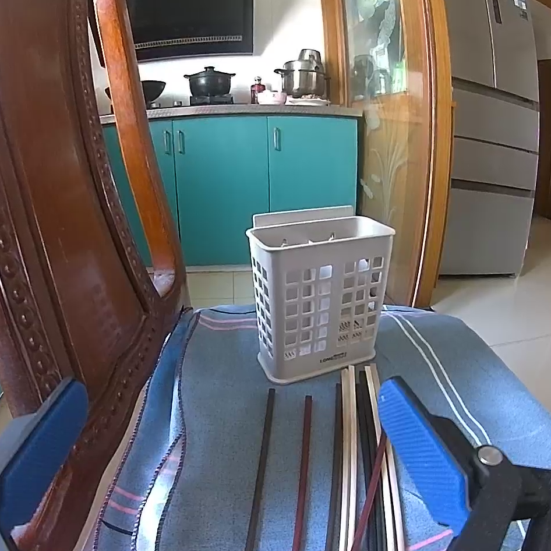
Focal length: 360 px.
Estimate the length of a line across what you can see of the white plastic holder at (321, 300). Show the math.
Physical span: about 17.9 cm
Opposite edges: (319, 209), (333, 371)
Span in pixels = sqrt((333 - 319)^2 + (371 - 209)^2) = 163 px
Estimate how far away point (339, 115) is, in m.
1.422
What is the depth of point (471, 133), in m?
1.260
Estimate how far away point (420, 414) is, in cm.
8.4
